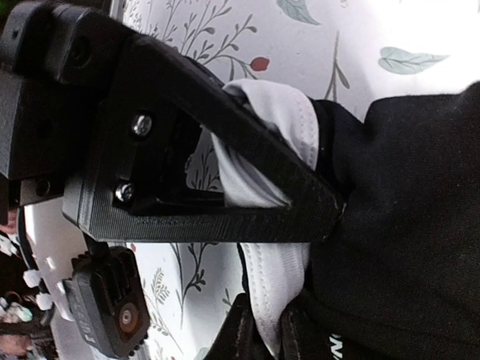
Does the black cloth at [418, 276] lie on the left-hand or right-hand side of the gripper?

Right for the black cloth at [418, 276].

